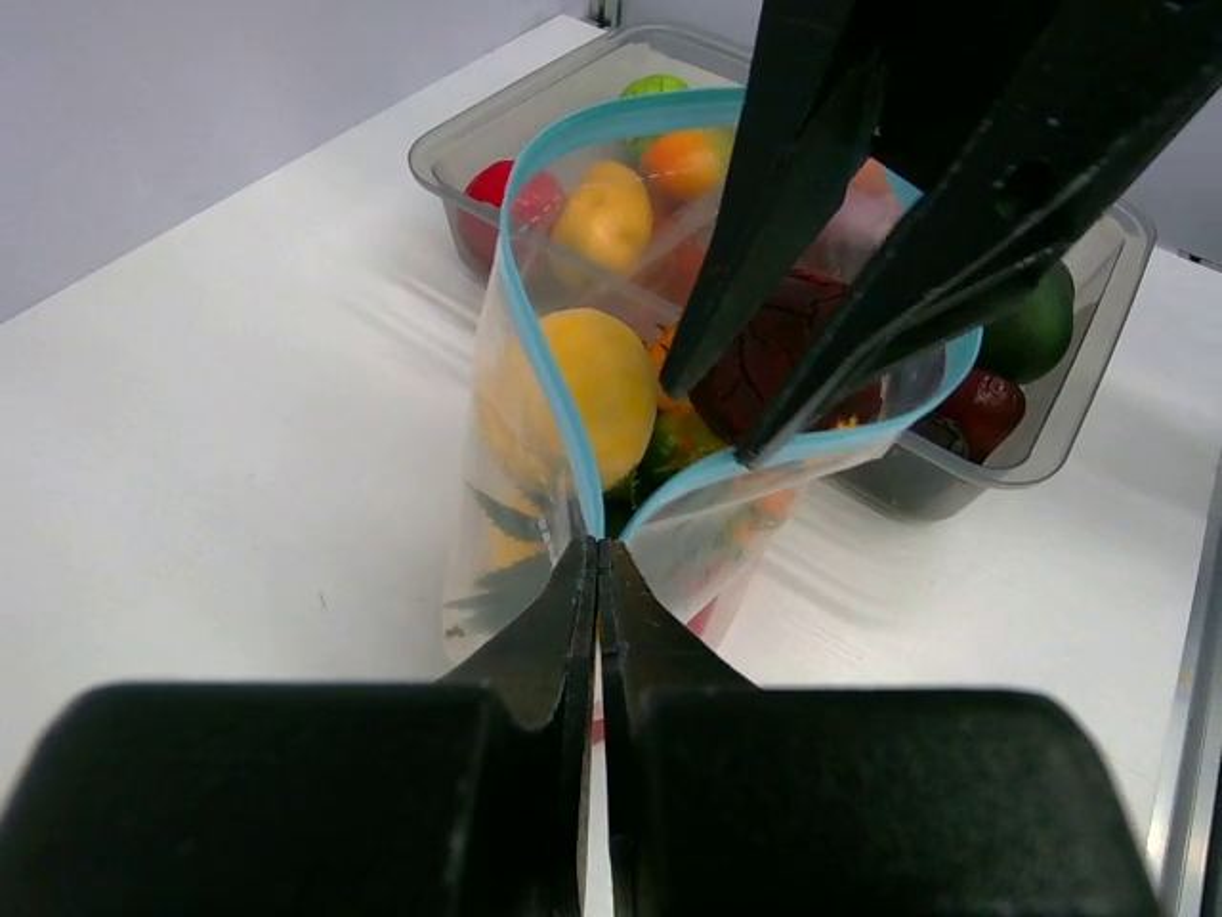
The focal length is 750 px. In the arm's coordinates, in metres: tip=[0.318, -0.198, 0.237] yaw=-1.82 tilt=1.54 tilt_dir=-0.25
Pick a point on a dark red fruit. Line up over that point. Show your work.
Dark red fruit: at (986, 405)
Spot straight below the gripper: (574, 828)
Error right in the picture ≈ 0.223 m
Error up in the picture ≈ 0.213 m
Picture right, in the arm's axes = (cos(yaw), sin(yaw)) = (cos(-1.82), sin(-1.82)) = (-0.247, -0.969)
Picture up, in the arm's axes = (-sin(yaw), cos(yaw)) = (0.969, -0.247)
Move = error right × picture right + error up × picture up = 0.223 × (-0.247, -0.969) + 0.213 × (0.969, -0.247) = (0.151, -0.269) m
New position = tip + move = (0.318, -0.198) + (0.151, -0.269) = (0.469, -0.467) m
Distance to move = √(0.151² + (-0.269)²) = 0.308 m
Already lined up (within 0.02 m)? 0.308 ≥ 0.02, so no
